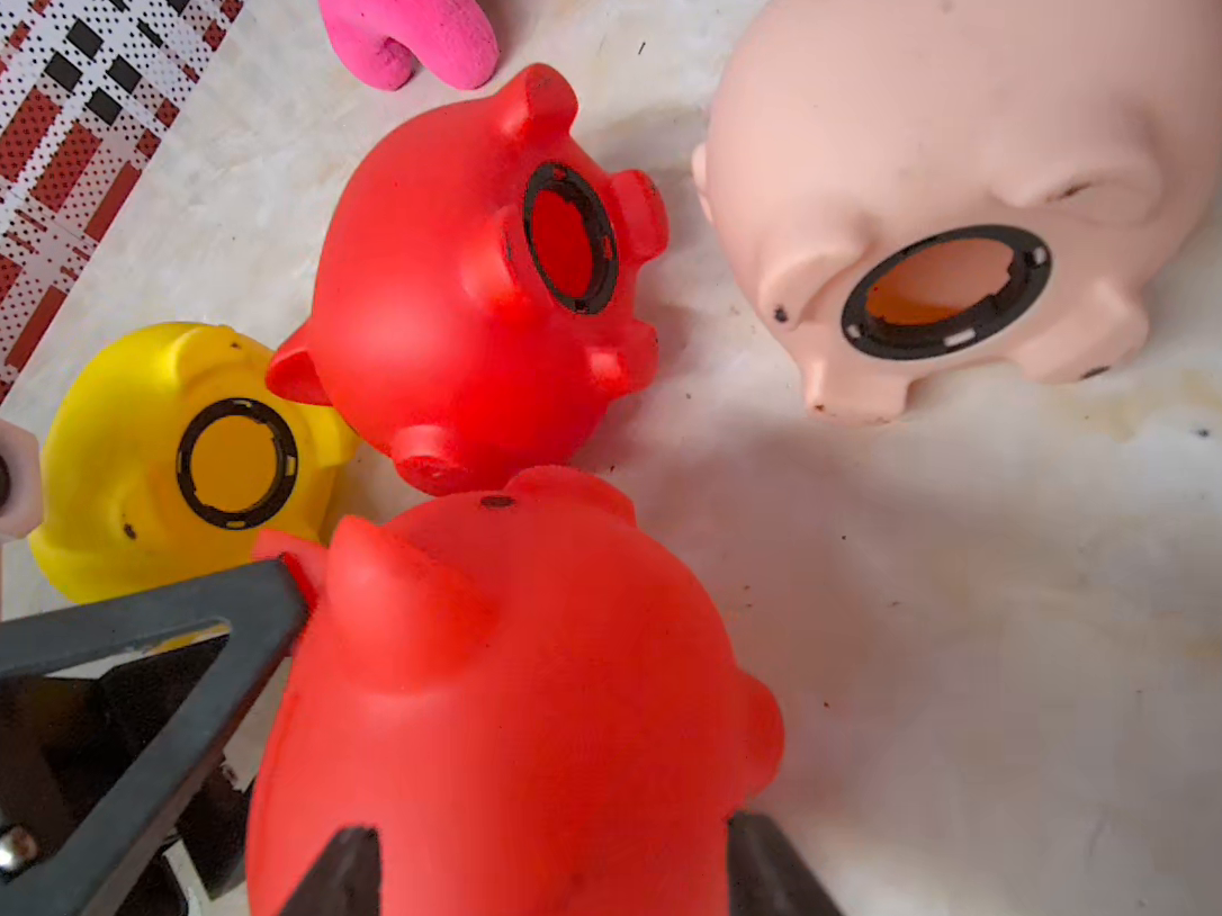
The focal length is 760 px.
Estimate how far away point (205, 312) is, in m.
0.456
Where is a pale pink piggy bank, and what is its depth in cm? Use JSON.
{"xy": [981, 99], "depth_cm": 14.9}
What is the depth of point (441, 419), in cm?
22.1
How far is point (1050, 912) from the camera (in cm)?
16.4
